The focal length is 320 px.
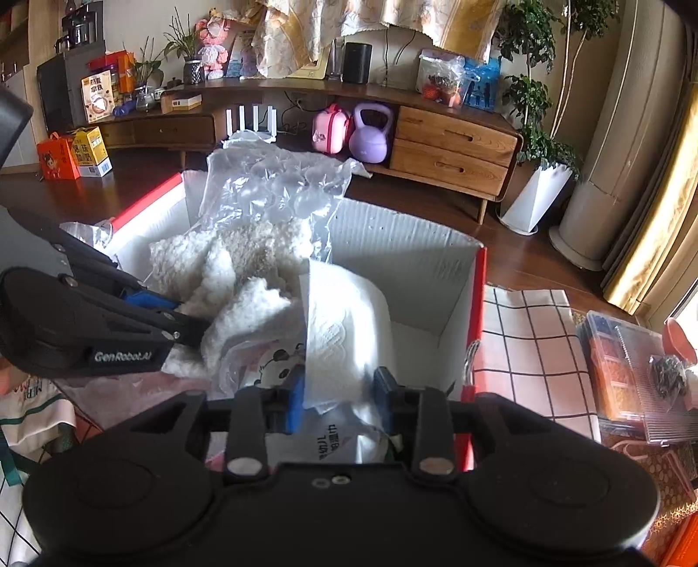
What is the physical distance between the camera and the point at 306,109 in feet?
4.830

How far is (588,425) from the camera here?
0.204 meters

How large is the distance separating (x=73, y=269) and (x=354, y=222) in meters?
0.197

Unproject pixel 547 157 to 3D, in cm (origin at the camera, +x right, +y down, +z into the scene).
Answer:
(83.6, -56.9, 104.8)

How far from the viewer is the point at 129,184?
142.3 centimetres

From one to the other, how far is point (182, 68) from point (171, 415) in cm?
203.1

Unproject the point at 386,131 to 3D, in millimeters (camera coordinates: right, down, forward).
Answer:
(180, -684, 1224)

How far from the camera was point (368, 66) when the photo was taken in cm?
123.3

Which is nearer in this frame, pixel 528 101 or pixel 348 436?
pixel 348 436

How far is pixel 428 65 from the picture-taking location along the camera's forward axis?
1.050 metres

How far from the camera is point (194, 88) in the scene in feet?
3.996

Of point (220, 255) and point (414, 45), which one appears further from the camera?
point (414, 45)

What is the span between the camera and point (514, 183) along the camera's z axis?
1.216 m

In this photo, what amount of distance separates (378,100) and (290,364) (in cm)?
130.9

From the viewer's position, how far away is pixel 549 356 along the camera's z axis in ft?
0.881

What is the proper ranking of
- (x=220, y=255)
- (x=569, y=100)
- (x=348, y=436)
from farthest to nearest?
1. (x=569, y=100)
2. (x=220, y=255)
3. (x=348, y=436)

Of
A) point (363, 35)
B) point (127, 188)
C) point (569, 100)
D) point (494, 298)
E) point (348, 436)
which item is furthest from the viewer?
point (127, 188)

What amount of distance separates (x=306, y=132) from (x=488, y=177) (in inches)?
36.47

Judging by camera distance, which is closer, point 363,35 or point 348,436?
point 348,436

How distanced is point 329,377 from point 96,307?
0.332 ft

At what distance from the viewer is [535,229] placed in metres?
1.384

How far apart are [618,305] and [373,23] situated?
1640mm

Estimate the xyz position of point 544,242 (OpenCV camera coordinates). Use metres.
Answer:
(0.989, -0.265, 1.359)
